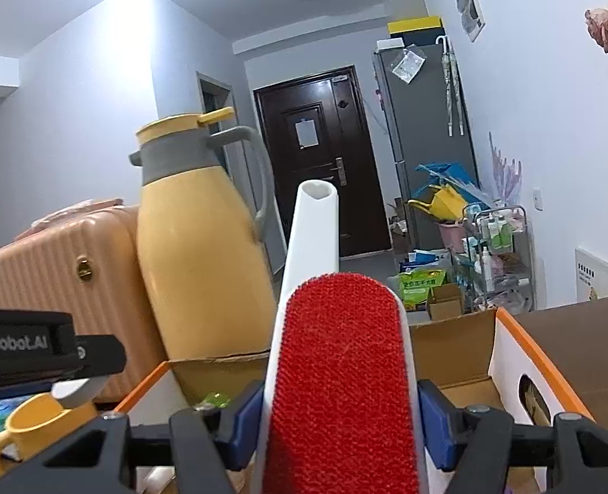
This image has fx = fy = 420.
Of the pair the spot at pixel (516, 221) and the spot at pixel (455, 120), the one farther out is the spot at pixel (455, 120).
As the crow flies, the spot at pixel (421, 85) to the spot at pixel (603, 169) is 197 cm.
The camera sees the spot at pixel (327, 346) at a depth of 14 cm.
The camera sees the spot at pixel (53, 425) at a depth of 30 cm.
